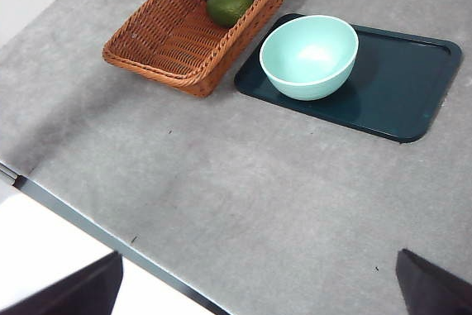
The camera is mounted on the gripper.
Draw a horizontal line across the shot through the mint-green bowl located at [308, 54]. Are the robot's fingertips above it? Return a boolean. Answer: False
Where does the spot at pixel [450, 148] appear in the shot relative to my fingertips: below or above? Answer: Above
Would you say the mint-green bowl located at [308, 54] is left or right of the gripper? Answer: right
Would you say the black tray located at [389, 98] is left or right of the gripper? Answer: right
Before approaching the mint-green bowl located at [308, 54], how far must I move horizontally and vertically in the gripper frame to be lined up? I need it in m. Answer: right 0.066, up 0.039
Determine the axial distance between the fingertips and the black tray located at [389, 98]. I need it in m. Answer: 0.353
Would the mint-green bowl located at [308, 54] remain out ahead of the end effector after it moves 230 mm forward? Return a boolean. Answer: True
